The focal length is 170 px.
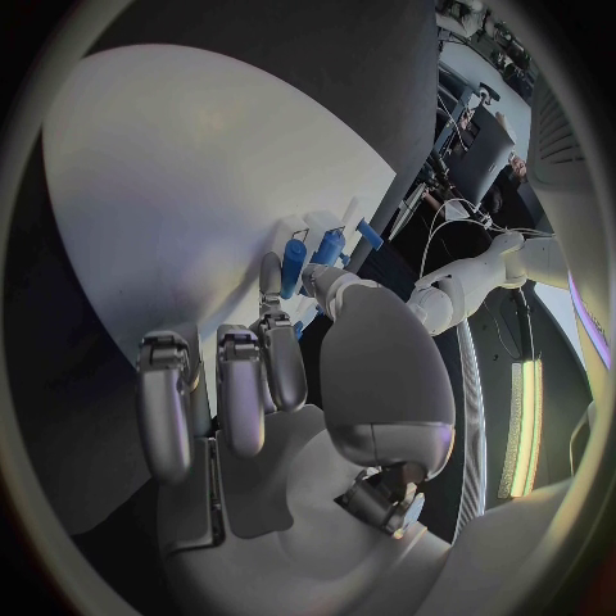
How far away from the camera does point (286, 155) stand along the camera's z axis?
79 mm

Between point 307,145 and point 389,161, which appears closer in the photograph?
point 307,145

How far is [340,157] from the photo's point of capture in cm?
11.3

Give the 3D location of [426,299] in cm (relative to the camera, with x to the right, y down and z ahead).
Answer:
(25.4, -1.2, 30.1)

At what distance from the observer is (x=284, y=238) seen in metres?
0.114

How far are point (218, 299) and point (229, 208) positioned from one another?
5.4cm

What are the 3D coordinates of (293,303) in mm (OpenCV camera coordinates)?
(-14, -4, 251)

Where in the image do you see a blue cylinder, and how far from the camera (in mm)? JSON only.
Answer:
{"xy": [329, 245], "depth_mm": 136}

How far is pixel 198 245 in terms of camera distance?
7.1cm

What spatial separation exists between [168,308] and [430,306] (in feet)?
1.292

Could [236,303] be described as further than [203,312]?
Yes

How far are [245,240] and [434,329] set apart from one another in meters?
0.364

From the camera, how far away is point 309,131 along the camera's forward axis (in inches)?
3.05

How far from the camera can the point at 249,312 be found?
0.517ft

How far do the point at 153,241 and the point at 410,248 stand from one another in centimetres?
303.4

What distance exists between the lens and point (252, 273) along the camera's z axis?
0.405ft

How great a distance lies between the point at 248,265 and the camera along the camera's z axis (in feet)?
0.373

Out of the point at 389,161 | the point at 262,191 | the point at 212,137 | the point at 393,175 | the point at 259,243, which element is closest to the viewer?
the point at 212,137
